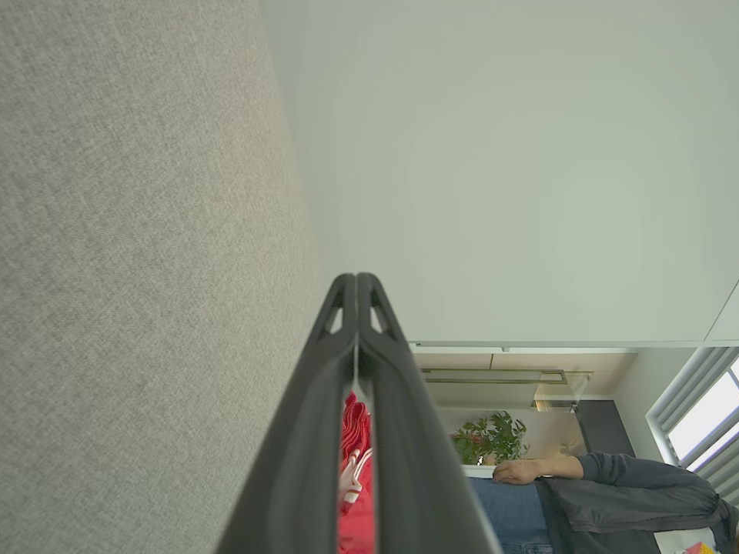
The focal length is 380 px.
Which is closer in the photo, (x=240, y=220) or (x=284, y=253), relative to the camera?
(x=240, y=220)

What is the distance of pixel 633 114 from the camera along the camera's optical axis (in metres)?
0.542

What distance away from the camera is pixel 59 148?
12.0 centimetres

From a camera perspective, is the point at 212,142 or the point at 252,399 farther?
the point at 252,399

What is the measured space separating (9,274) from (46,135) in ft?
0.159

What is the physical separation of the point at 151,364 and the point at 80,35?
13.9 centimetres

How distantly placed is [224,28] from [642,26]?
0.522 m

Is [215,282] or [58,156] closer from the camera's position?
[58,156]

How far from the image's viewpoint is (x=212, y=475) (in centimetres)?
22.1

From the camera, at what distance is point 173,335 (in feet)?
0.600

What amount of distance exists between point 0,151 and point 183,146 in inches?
3.53

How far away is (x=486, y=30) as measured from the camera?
0.493 m

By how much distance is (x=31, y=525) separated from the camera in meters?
0.121

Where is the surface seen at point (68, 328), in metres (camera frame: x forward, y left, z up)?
(0.129, 0.111, -0.019)

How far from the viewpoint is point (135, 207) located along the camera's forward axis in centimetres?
15.5

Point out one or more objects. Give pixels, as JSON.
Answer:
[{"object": "potted plant", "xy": [493, 439]}, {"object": "person", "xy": [620, 492]}]

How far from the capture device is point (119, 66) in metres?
0.143

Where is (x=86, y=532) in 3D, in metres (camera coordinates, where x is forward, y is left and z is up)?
(0.142, 0.115, -0.105)
